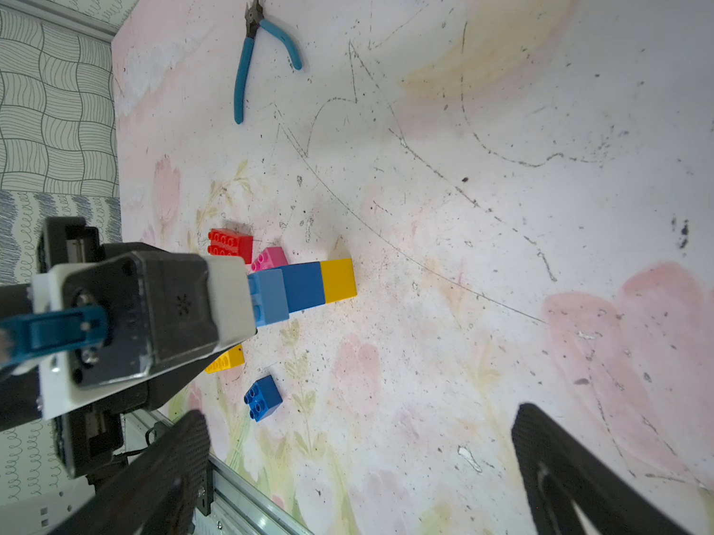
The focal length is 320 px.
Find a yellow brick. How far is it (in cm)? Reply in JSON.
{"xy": [337, 270], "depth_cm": 26.5}
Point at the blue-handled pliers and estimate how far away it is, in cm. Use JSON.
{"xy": [254, 11], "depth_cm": 34.2}
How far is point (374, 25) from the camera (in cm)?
25.6
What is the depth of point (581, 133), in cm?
17.4
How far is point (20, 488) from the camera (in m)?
0.594
